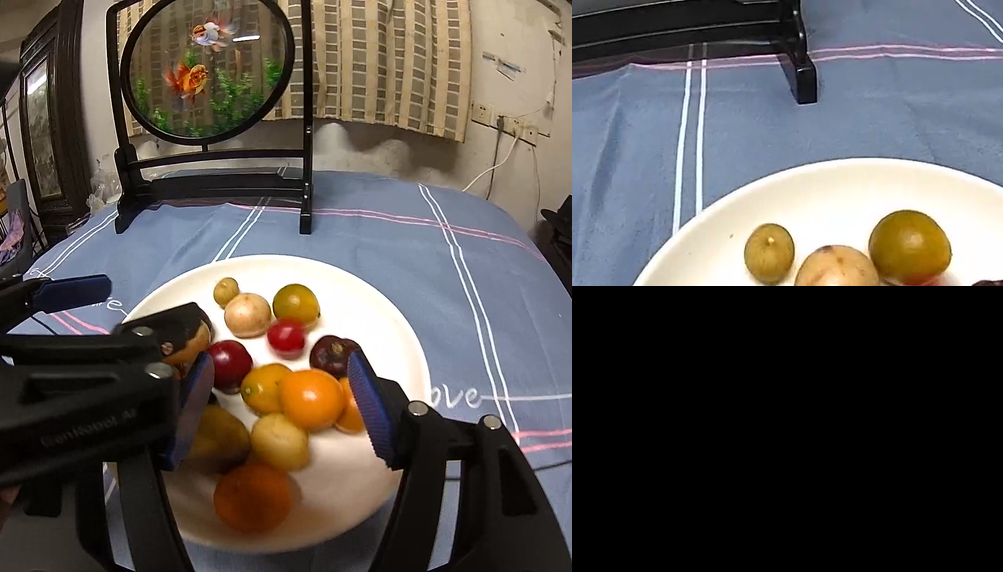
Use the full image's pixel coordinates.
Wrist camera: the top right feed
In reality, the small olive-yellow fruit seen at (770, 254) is 2.5 cm wide.
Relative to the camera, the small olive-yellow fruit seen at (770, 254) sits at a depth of 22.8 cm.
